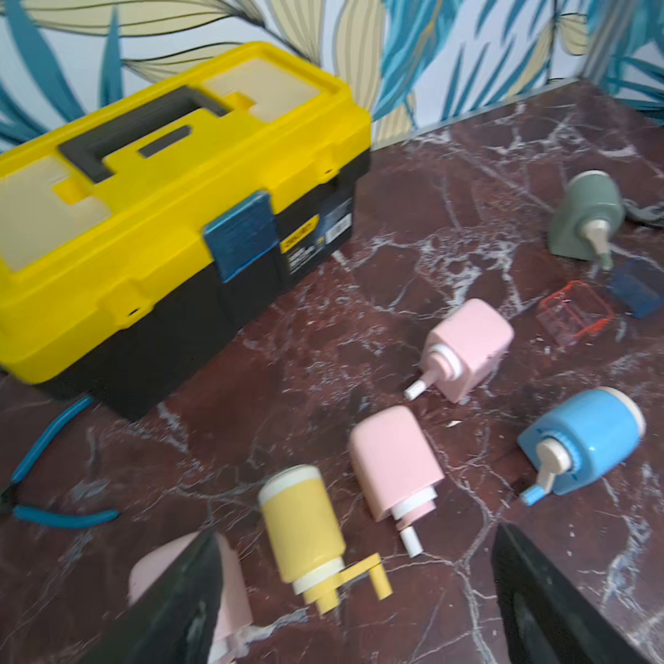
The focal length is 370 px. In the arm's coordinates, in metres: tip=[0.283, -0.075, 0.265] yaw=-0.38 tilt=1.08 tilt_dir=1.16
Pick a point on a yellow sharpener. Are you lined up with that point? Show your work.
Yellow sharpener: at (300, 529)
Spot straight below the gripper: (345, 580)
Gap right in the image ≈ -0.031 m
Gap up in the image ≈ 0.026 m
Image right, in the arm's axes = (cos(yaw), sin(yaw)) = (cos(-0.38), sin(-0.38)) = (0.929, -0.371)
Image up, in the arm's axes = (-sin(yaw), cos(yaw)) = (0.371, 0.929)
Move = gap right × image right + gap up × image up = -0.031 × (0.929, -0.371) + 0.026 × (0.371, 0.929) = (-0.019, 0.036) m
Target = tip + move = (0.283, -0.075) + (-0.019, 0.036) = (0.264, -0.039) m
Distance to move = √((-0.019)² + 0.036²) = 0.041 m
Lined up (within 0.02 m)? 0.041 ≥ 0.02, so no
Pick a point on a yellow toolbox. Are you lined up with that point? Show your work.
Yellow toolbox: at (138, 190)
Spot straight below the gripper: (345, 580)
Gap right in the image ≈ -0.158 m
Gap up in the image ≈ 0.223 m
Image right, in the arm's axes = (cos(yaw), sin(yaw)) = (cos(-0.38), sin(-0.38)) = (0.929, -0.371)
Image up, in the arm's axes = (-sin(yaw), cos(yaw)) = (0.371, 0.929)
Move = gap right × image right + gap up × image up = -0.158 × (0.929, -0.371) + 0.223 × (0.371, 0.929) = (-0.064, 0.266) m
Target = tip + move = (0.283, -0.075) + (-0.064, 0.266) = (0.219, 0.191) m
Distance to move = √((-0.064)² + 0.266²) = 0.274 m
Lined up (within 0.02 m)? 0.274 ≥ 0.02, so no
